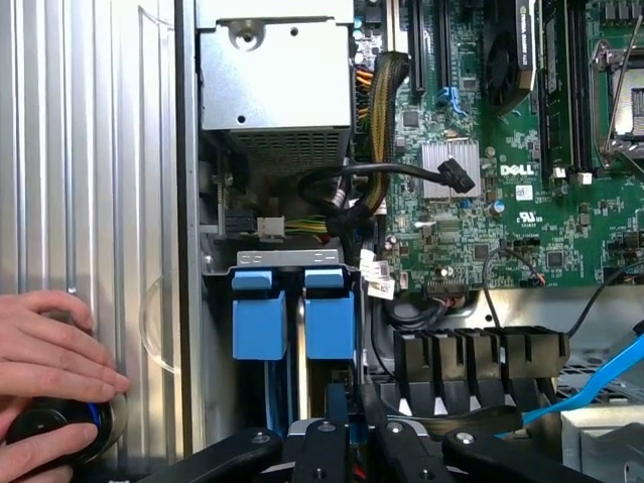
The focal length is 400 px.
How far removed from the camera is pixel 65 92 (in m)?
0.342

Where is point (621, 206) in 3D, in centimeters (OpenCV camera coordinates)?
(23.9, -2.8, 31.4)

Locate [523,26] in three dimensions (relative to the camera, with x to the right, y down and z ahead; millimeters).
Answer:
(126, -134, 247)

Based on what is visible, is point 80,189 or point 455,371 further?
point 80,189

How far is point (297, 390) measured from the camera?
0.181 m

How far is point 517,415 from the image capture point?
6.96 inches

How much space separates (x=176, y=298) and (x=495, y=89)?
29.7 cm

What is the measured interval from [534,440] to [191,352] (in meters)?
0.202

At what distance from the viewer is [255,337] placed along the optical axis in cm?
17.2

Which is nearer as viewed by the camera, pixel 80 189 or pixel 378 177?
pixel 378 177

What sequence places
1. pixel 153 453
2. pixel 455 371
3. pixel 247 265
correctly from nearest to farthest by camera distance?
pixel 247 265 → pixel 455 371 → pixel 153 453

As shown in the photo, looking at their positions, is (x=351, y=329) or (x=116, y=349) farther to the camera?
(x=116, y=349)

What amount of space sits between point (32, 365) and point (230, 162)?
211mm

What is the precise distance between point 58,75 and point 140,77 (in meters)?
0.071

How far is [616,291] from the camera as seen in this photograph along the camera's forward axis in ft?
1.071

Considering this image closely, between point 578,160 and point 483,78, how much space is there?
100 millimetres

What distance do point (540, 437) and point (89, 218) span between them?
37.1 cm

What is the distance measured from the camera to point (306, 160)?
22.2 cm

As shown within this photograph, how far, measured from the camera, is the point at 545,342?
0.235 meters

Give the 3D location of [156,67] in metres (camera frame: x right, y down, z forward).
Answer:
(-0.143, -0.151, 0.343)

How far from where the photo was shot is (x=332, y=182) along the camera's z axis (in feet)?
1.019

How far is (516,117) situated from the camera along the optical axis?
0.316m

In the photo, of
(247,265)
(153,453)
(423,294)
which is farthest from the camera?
(153,453)
